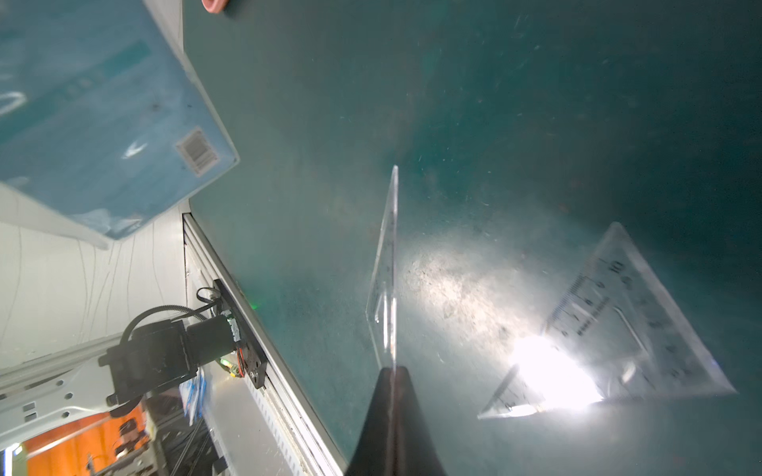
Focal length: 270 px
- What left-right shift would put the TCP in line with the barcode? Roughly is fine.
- Left by 11 centimeters.
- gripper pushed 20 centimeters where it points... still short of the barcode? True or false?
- False.
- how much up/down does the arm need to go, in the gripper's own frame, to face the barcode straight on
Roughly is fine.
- Up by 6 centimeters.
